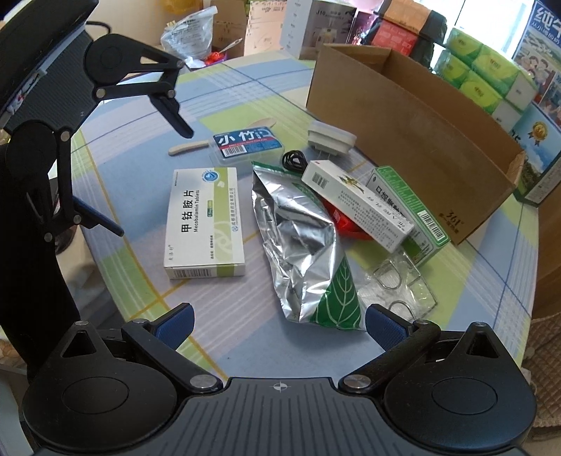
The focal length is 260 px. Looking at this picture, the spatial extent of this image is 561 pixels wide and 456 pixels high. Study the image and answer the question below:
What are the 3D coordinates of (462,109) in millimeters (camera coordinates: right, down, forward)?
(335, -245, 350)

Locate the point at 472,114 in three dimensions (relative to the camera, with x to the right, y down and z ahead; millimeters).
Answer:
(349, -232, 337)

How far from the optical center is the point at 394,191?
264 millimetres

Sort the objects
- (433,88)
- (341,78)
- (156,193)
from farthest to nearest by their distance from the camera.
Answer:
1. (433,88)
2. (341,78)
3. (156,193)

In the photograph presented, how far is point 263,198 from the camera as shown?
255mm

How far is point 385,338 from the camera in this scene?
0.11 meters

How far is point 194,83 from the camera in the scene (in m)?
0.43

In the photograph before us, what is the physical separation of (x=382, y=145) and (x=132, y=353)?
369 millimetres

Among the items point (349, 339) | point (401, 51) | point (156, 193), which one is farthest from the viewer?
point (401, 51)

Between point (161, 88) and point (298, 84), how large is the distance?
1.277 ft

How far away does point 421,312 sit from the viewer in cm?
22.5

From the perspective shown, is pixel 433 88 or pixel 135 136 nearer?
pixel 135 136

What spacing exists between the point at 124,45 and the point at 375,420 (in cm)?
23.9

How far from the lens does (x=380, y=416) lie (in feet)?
0.14

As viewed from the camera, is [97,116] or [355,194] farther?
[97,116]

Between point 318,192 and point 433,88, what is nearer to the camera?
point 318,192

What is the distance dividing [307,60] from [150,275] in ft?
2.08

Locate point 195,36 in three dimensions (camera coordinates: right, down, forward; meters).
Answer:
(-0.399, -0.966, 0.898)

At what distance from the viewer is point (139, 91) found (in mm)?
153

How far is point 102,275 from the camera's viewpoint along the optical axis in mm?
214

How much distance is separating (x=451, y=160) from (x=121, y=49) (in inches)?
13.74

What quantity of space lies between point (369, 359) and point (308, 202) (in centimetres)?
15.8

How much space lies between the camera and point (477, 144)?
360 mm
